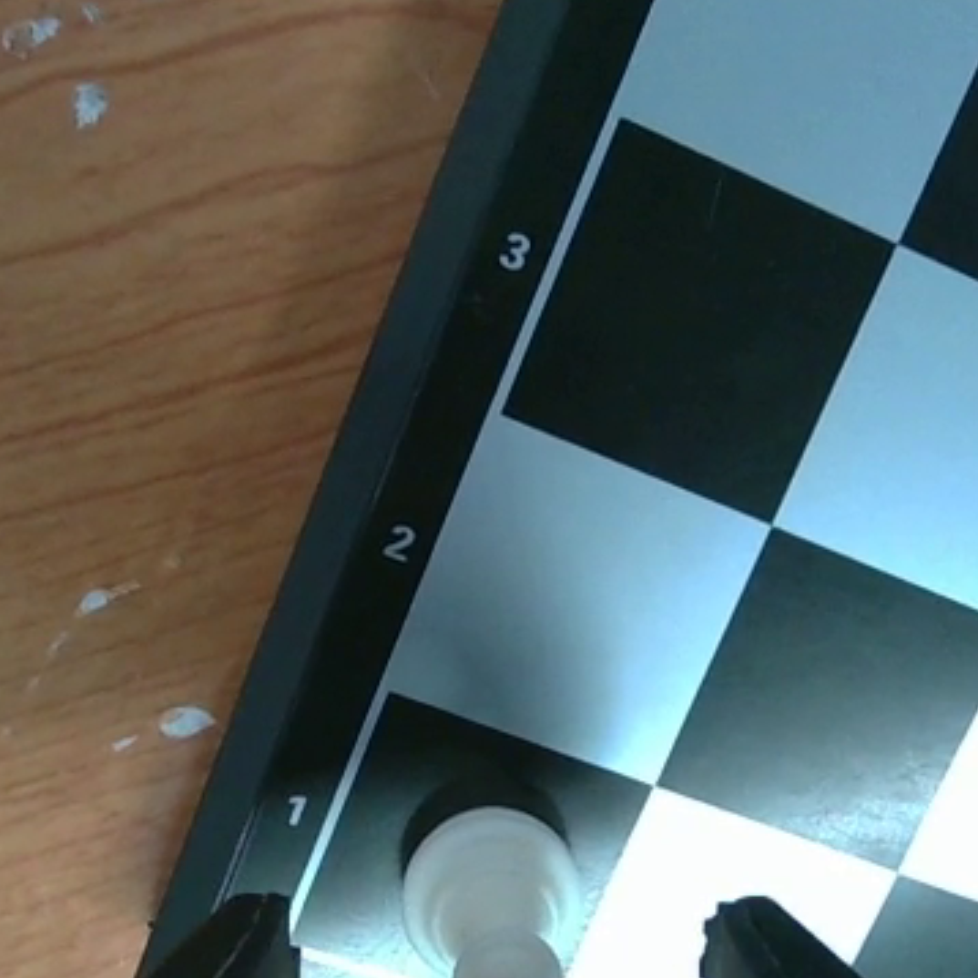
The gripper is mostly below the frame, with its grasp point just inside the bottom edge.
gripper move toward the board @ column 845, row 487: 3.6 centimeters to the right; 3.2 centimeters up; 3.6 centimeters forward
